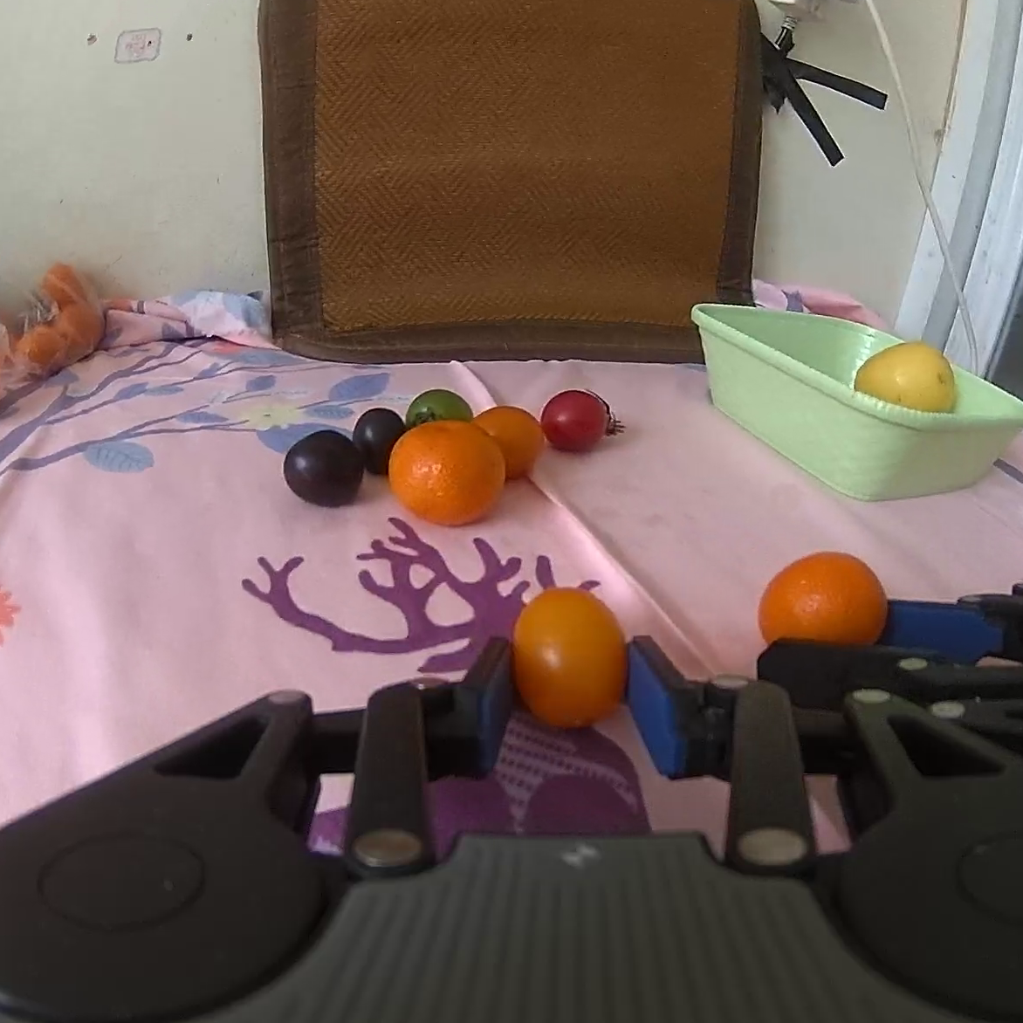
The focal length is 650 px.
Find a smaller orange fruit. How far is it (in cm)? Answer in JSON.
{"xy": [517, 431], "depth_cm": 25.0}
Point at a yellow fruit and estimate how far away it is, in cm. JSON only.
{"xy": [914, 375], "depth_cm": 33.4}
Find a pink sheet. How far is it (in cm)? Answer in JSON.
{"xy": [94, 573], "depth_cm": 16.8}
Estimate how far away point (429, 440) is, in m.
0.215
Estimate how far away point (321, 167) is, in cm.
37.6
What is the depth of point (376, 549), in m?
0.208
